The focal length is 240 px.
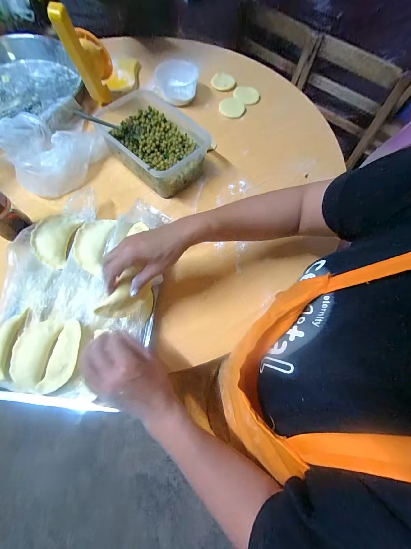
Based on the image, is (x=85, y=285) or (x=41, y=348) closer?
(x=41, y=348)

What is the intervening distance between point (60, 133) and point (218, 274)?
47.8 cm

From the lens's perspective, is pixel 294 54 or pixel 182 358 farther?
pixel 294 54

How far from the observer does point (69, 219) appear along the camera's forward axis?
475 mm

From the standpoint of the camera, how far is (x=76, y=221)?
477 millimetres

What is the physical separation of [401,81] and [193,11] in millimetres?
686

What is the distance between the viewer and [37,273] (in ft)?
1.386

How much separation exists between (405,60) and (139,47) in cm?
119.0

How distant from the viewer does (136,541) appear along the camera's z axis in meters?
0.865

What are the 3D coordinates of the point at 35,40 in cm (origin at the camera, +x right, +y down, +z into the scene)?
(-46.8, -63.9, 69.8)

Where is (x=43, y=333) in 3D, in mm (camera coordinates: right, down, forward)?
(-265, 98, 382)

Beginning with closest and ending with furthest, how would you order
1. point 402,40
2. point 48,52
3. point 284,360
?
point 284,360 → point 48,52 → point 402,40

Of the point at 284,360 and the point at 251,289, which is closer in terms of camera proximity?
the point at 284,360

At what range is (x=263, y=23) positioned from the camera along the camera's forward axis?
0.830 meters

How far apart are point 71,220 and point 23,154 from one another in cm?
18.4

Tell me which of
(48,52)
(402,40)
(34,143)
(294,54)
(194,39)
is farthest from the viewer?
(402,40)

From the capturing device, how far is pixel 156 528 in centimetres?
90.3

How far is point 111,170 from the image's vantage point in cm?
57.9

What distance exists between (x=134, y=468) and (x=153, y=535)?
24.2cm

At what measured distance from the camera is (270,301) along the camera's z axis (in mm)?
453

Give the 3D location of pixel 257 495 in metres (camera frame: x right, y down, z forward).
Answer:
(0.062, 0.264, 0.266)

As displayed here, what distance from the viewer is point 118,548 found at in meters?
0.861

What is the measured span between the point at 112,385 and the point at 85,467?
122.5 centimetres
